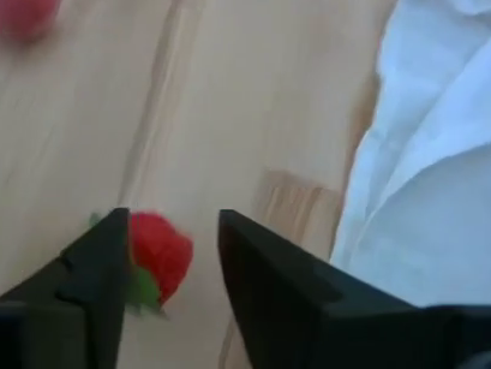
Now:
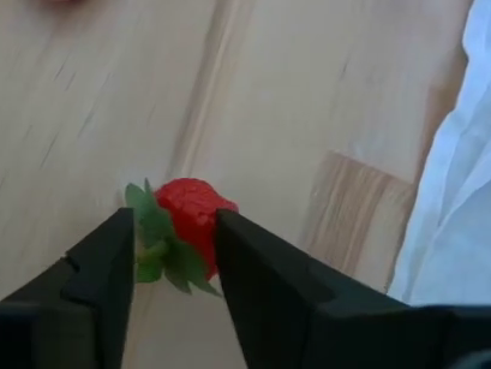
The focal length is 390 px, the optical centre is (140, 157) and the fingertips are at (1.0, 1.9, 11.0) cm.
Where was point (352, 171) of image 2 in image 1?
[287, 185]
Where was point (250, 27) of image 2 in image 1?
[191, 58]
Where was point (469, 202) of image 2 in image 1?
[389, 206]
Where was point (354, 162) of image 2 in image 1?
[289, 178]
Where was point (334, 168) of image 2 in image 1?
[271, 184]
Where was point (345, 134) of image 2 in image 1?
[278, 153]
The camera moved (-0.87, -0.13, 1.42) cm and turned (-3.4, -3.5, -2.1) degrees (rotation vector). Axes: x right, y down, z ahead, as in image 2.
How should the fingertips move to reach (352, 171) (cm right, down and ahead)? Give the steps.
Match in image 1: (287, 185)
Lens distortion: small
With the camera's turn undone = (287, 185) rotated by (3.4, 3.5, 2.1) degrees = (314, 168)
Parallax in x = 314 - 352 = -38 px
Pixels from centre = 314 - 140 = 174 px
Depth = (focal length × move right - pixels from centre × move ahead) / parallax = (390 × (-0.87) - 174 × 1.42) / (-38) = (-339.3 - 247.08) / (-38) = -586.38 / (-38) = 15.4 cm
Right of the camera = (x - centre x) × depth / focal length = (352 - 140) × 15.4 / 390 = 8.4 cm
Down from the camera = (y - centre y) × depth / focal length = (171 - 157) × 15.4 / 390 = 0.6 cm
From the fingertips = (right, down, depth) - fingertips = (8.4, 0.6, 15.4) - (1.0, 1.9, 11.0) = (7.4, -1.3, 4.4) cm
Between the fingers? no
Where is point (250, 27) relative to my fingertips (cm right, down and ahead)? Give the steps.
Match in image 1: (191, 58)
Lens distortion: small
With the camera's turn undone = (191, 58) rotated by (3.4, 3.5, 2.1) degrees = (221, 34)
Parallax in x = 221 - 250 = -29 px
Pixels from centre = 221 - 140 = 81 px
Depth = (focal length × move right - pixels from centre × move ahead) / parallax = (390 × (-0.87) - 81 × 1.42) / (-29) = (-339.3 - 115.02) / (-29) = -454.32 / (-29) = 15.7 cm
Right of the camera = (x - centre x) × depth / focal length = (250 - 140) × 15.7 / 390 = 4.4 cm
Down from the camera = (y - centre y) × depth / focal length = (27 - 157) × 15.7 / 390 = -5.2 cm
From the fingertips = (right, down, depth) - fingertips = (4.4, -5.2, 15.7) - (1.0, 1.9, 11.0) = (3.4, -7.1, 4.7) cm
Between the fingers? no
